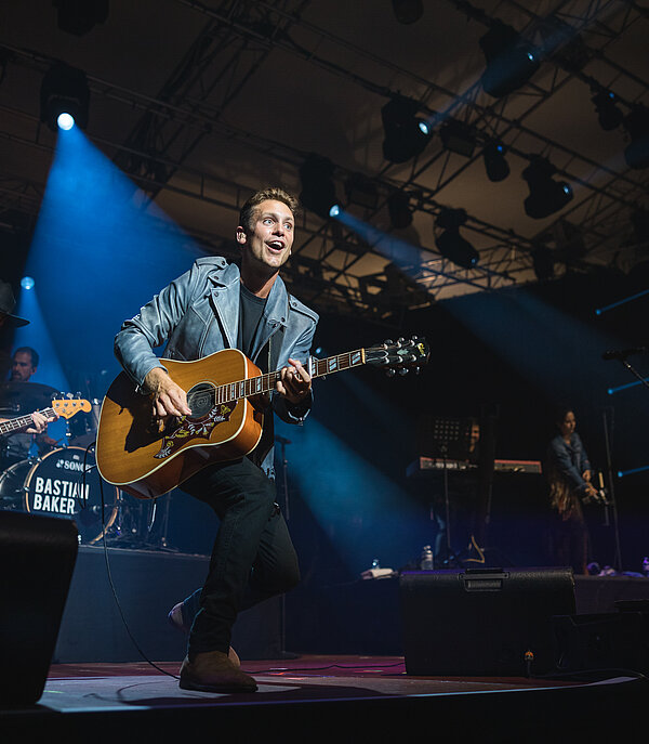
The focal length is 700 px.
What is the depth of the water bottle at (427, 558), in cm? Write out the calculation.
Endpoints: (426, 545), (426, 571)
Physical size ≈ 29.8 cm
Apparent size = 571 - 545 = 26 px
Distance from the camera = focal length · physical size / apparent size = 700 · 29.8 / 26 = 802.3 cm
